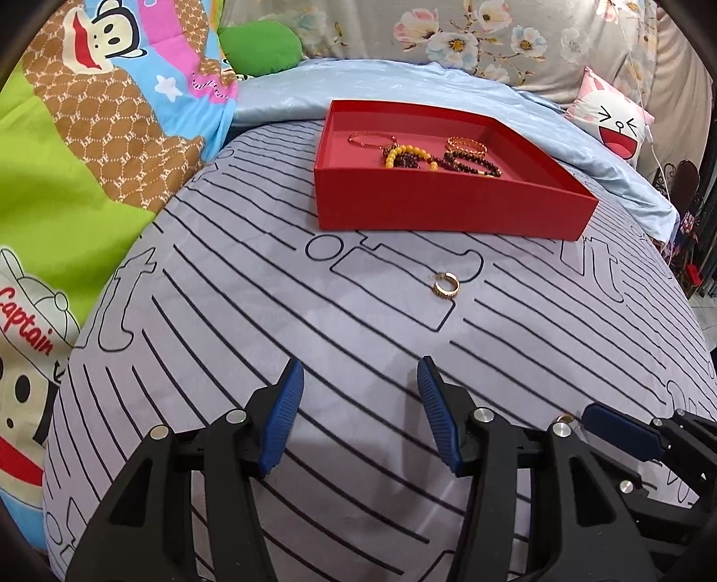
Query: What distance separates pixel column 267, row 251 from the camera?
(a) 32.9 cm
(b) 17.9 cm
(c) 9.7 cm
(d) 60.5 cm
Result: b
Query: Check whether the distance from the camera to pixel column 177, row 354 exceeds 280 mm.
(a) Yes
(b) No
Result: b
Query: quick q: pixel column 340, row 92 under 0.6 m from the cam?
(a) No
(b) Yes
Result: b
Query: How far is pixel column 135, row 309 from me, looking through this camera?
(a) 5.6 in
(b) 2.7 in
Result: a
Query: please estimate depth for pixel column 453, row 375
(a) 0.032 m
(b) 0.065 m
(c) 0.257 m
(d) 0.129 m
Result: d
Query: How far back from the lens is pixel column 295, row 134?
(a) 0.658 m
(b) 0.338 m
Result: b
